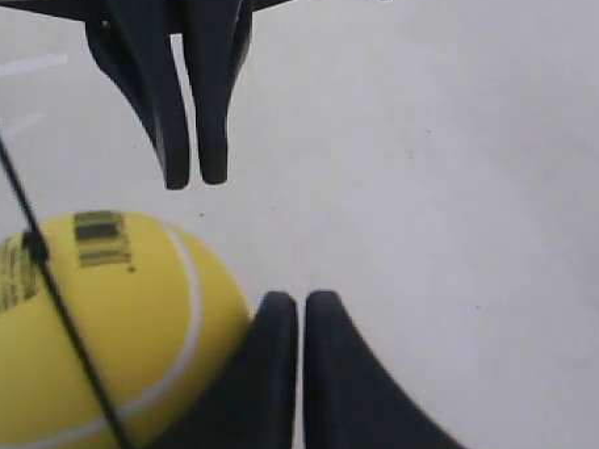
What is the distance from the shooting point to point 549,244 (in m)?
0.34

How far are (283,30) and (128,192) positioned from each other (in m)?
0.21

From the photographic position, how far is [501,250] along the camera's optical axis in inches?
13.17

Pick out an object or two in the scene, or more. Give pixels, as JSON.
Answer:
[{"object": "ball", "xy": [62, 376]}]

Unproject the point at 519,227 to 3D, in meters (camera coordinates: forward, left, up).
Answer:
(0.344, -0.117, -0.002)

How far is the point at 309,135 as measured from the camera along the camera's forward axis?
0.41 m

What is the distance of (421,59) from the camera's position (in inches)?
18.47

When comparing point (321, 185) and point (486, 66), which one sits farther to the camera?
point (486, 66)

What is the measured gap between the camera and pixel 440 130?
40.8 cm

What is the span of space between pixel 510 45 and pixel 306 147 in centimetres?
18.7

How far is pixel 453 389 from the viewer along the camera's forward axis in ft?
0.93

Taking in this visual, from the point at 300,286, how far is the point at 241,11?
0.19 m

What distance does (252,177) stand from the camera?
1.281 ft

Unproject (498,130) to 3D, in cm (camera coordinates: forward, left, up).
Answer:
(40.3, -12.5, 5.9)

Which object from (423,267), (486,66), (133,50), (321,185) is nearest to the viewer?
(133,50)

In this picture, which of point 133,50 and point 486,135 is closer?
point 133,50

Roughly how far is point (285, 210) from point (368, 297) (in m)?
0.08

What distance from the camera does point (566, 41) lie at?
472mm
